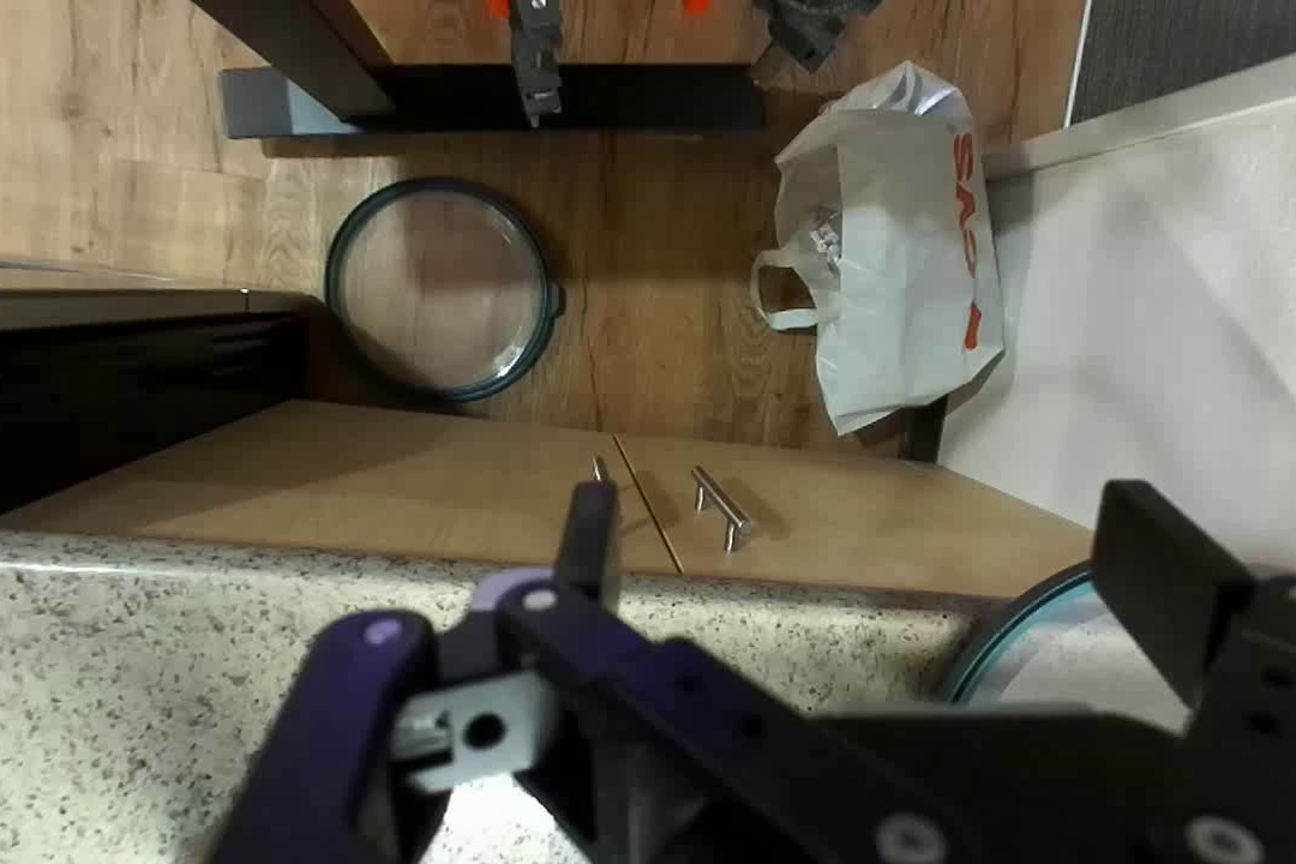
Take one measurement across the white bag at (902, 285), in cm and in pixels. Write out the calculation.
Actual span: about 37.4 cm
Endpoints: (816, 120), (956, 386)
Span in the image = sqrt((956 - 816)^2 + (386 - 120)^2) = 301 px
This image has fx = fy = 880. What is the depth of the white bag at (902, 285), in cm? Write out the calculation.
Depth = focal length * actual span / span in the image = 880 * 37.4 / 301 = 109.3 cm
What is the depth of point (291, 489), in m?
0.639
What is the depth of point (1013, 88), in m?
1.366
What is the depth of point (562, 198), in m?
1.266
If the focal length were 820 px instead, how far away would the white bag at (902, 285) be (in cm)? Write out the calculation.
Depth = focal length * actual span / span in the image = 820 * 37.4 / 301 = 101.9 cm
